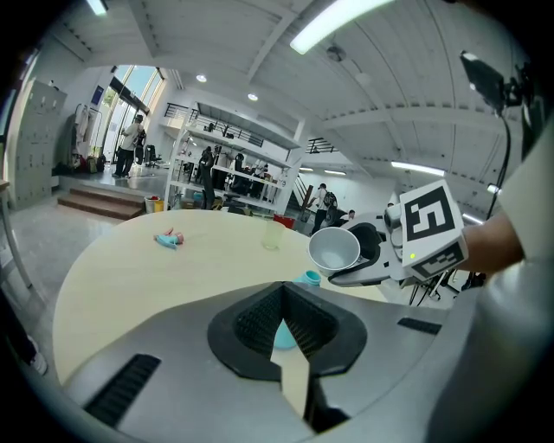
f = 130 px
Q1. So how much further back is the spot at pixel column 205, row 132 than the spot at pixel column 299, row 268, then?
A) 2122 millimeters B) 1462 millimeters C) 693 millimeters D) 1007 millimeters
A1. D

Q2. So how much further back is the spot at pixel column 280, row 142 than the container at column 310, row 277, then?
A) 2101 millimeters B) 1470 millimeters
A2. A

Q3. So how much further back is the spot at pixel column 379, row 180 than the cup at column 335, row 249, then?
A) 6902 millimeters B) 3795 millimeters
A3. B

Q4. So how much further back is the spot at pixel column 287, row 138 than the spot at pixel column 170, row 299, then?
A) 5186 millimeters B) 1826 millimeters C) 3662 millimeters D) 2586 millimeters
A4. B

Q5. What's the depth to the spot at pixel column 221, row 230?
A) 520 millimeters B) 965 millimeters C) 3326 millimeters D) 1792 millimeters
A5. A

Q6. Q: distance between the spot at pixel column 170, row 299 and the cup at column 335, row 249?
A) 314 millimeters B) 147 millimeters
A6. A

